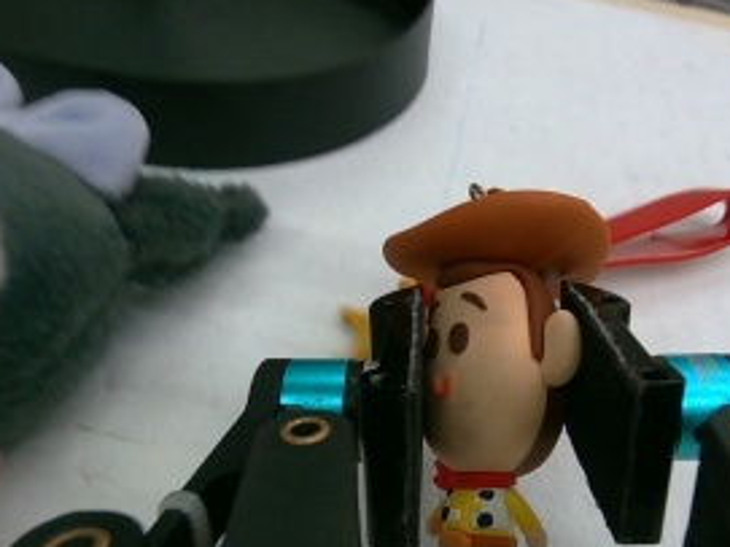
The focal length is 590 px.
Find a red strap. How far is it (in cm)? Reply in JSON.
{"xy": [685, 222], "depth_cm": 18.9}
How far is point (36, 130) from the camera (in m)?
0.114
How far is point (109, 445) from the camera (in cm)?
12.2
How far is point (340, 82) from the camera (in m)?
0.171
